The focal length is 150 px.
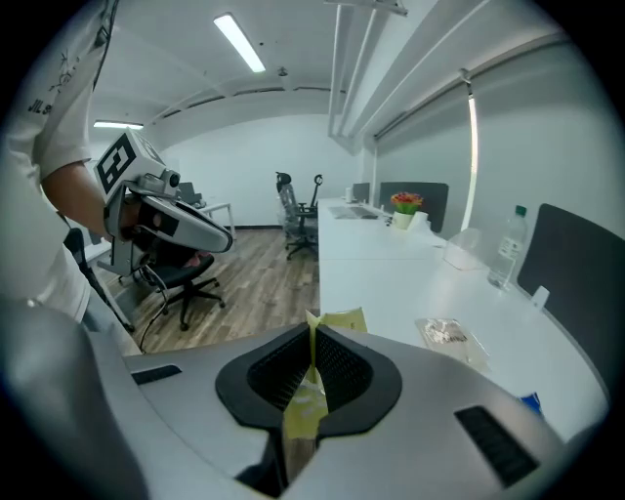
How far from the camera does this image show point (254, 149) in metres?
2.633

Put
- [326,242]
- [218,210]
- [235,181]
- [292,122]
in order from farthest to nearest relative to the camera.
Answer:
[218,210]
[235,181]
[292,122]
[326,242]

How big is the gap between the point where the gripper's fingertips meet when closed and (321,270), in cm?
25.9

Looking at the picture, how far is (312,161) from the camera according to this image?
2735mm

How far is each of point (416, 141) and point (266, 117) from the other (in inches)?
116.41

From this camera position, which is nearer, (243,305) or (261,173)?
(243,305)

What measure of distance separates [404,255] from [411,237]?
221 millimetres

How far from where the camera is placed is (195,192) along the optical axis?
295.5 cm

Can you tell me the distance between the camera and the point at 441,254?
0.426 meters

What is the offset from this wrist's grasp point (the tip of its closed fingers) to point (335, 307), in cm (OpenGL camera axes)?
(4.5, -4.3, -14.2)

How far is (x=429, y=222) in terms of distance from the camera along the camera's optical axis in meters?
0.624

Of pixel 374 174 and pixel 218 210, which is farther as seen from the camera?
pixel 218 210

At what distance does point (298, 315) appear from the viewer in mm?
1136

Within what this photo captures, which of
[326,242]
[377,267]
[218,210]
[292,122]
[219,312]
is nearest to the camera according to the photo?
[377,267]

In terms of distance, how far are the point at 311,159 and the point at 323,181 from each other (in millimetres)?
514

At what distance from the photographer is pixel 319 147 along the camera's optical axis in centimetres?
262.3

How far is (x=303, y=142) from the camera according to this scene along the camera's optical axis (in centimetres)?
258.1

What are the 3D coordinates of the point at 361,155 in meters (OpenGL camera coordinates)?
(0.772, 1.556, -2.077)

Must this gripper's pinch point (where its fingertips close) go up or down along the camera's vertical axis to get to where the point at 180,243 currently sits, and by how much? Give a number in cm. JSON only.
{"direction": "up", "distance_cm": 6.2}

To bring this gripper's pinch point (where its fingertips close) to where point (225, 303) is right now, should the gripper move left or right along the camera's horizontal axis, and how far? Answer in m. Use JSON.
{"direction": "left", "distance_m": 0.827}

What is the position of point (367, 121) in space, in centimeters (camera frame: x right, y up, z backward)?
(77.7, 189.1, -165.5)

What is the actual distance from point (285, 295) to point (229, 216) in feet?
7.136

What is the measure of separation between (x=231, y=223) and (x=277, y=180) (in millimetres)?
1499

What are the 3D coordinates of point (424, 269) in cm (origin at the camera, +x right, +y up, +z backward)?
(30.2, -4.6, -34.8)

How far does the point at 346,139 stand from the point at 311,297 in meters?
3.044

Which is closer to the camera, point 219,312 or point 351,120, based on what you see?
point 219,312

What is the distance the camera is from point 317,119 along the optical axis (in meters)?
2.389
